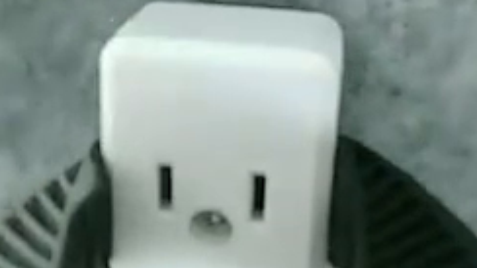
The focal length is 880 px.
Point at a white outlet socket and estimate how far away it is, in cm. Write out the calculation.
Pixel: (216, 139)
Opposite edges: (111, 203), (330, 219)
Size in the image = sqrt((330 - 111)^2 + (219 - 203)^2) = 220 px
Real size ≈ 2.8 cm
Depth = focal length * real size / size in the image = 880 * 2.8 / 220 = 11.2 cm
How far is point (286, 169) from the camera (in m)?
0.11
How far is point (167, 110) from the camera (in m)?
0.11
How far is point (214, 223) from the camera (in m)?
0.12
